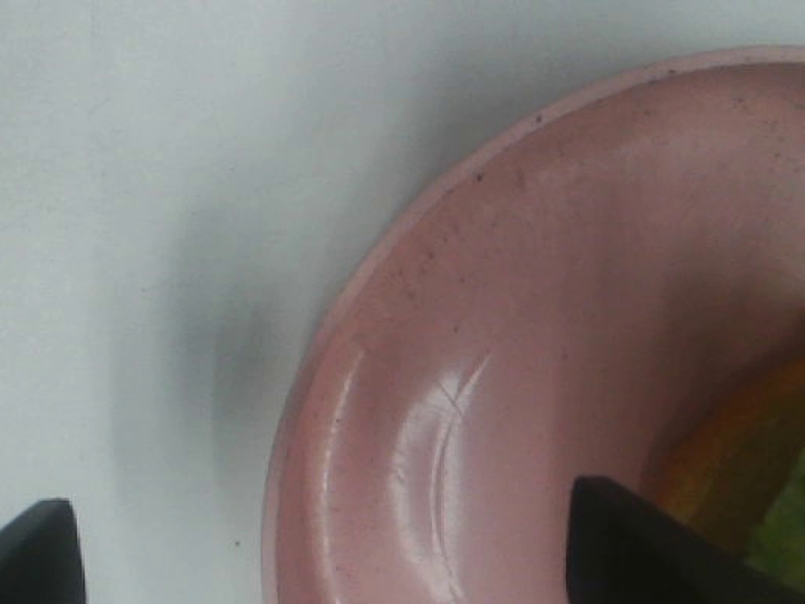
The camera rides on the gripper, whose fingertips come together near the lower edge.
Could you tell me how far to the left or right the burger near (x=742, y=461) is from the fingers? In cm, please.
right 9.3 cm
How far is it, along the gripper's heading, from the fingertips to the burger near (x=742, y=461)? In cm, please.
5.7 cm
